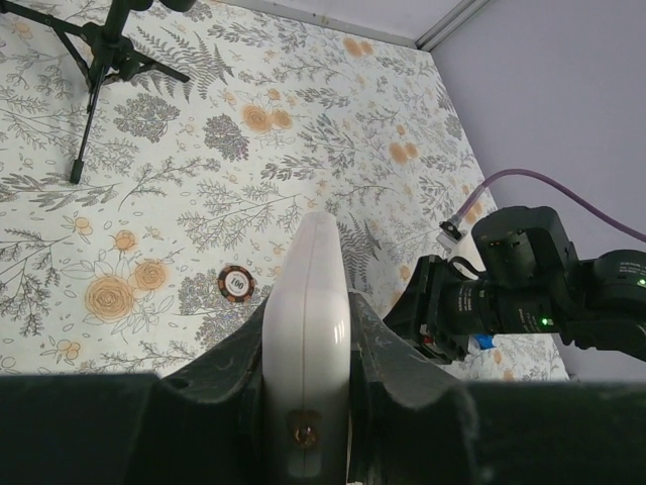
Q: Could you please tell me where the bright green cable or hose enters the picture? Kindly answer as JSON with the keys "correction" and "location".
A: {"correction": "The cable or hose is purple, not bright green.", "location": "right side"}
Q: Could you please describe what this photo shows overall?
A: The photo looks down at a surface with a floral pattern, with a small round chip near the middle and part of a black tripod at the upper left. A black robot arm with a purple cable or hose comes in from the right. A smooth white part and dark gripper pieces fill the bottom centre.
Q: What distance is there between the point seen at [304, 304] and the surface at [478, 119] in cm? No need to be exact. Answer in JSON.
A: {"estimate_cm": 91}
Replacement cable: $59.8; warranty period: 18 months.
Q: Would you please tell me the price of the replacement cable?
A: $59.8
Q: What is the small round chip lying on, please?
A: The chip is lying on the surface with the floral pattern.
